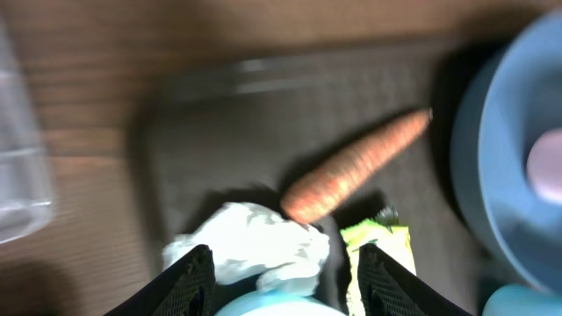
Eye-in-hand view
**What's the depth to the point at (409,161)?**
0.218 metres.

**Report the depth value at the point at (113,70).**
0.174 metres.

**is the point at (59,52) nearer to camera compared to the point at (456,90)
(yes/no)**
Yes.

